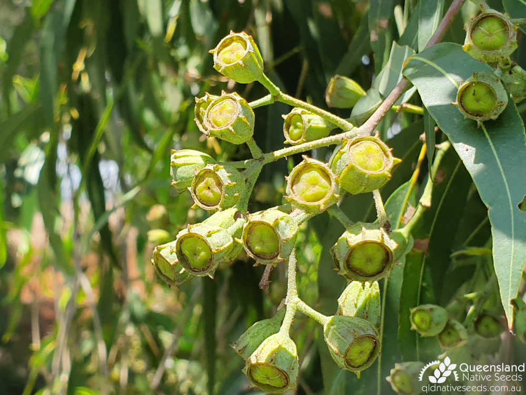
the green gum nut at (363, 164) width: 11 mm.
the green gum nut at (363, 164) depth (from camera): 189 mm.
